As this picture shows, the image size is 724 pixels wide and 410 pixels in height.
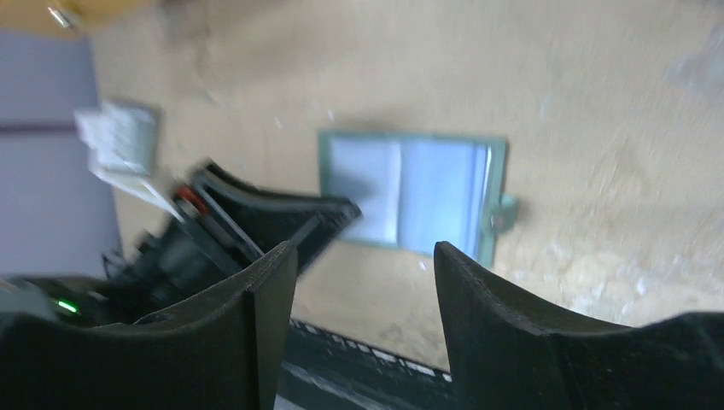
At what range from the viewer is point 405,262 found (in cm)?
34.0

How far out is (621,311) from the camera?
253mm

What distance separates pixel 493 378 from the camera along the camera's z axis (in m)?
0.08

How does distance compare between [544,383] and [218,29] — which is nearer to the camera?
[544,383]

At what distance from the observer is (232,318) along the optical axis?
3.16 inches

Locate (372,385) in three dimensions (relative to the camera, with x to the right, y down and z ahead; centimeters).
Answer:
(0.4, 18.2, 38.5)

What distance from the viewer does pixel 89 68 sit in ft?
2.06

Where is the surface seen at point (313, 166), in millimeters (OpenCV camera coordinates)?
(-56, -46, 377)

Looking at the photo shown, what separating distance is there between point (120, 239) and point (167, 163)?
23.2cm

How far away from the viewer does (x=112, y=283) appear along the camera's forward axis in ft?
0.77

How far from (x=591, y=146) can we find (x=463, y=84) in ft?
0.33

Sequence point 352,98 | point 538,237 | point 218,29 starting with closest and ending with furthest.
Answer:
point 538,237, point 352,98, point 218,29

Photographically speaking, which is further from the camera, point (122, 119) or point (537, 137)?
point (537, 137)

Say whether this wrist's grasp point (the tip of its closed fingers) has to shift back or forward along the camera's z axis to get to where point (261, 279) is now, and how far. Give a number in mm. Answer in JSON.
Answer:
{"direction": "back", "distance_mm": 48}

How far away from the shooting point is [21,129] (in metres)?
0.57

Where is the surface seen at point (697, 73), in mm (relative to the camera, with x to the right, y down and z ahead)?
(188, -79, 210)

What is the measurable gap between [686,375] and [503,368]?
1.66 inches

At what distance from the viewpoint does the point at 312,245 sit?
285 mm

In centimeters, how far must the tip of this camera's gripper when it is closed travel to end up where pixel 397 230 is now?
18.9

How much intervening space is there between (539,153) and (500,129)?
0.106 ft

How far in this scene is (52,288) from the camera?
18.3 cm

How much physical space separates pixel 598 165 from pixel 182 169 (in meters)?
0.49

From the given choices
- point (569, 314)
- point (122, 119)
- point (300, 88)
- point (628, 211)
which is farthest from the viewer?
point (300, 88)

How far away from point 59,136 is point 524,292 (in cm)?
76.8

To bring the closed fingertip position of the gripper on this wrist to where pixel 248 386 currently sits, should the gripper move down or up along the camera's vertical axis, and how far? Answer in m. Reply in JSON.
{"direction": "down", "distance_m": 0.028}

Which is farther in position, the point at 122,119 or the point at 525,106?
the point at 525,106

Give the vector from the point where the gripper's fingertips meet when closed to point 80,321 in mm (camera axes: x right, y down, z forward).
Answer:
(-143, 40, 35)
